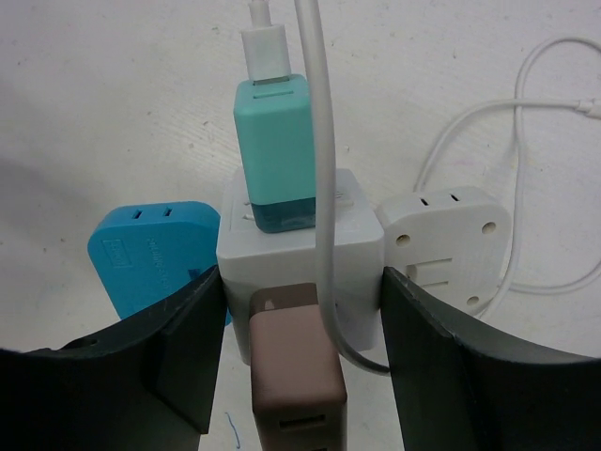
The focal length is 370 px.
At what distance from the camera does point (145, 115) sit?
26.5cm

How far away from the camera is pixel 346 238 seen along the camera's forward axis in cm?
12.3

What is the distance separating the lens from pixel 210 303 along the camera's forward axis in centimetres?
12.0

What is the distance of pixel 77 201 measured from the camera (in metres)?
0.266

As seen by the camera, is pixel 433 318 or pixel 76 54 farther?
pixel 76 54

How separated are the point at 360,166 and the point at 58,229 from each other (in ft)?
0.723

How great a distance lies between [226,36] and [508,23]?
0.191 m

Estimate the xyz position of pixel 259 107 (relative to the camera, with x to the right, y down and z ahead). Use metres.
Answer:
(-0.014, -0.035, 0.104)

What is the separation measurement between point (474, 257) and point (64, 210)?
0.895 ft

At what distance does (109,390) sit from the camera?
0.061 meters

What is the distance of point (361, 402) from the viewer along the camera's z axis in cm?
22.9

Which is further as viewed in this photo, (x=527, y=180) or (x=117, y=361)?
(x=527, y=180)

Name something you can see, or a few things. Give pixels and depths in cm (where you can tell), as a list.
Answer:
- white plug (449, 240): 14.0 cm
- white cable (315, 94)
- flat blue plug (150, 258): 15.3 cm
- socket (357, 235): 12.4 cm
- teal plug (277, 150): 11.0 cm
- brown plug (291, 366): 11.0 cm

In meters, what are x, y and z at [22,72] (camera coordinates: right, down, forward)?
(-0.220, -0.122, 0.281)

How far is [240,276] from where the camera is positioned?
4.93 inches

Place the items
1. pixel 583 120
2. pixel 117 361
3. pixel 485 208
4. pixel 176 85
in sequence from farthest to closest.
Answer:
1. pixel 176 85
2. pixel 583 120
3. pixel 485 208
4. pixel 117 361

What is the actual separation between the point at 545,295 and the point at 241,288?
192 mm

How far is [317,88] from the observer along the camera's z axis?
93 millimetres
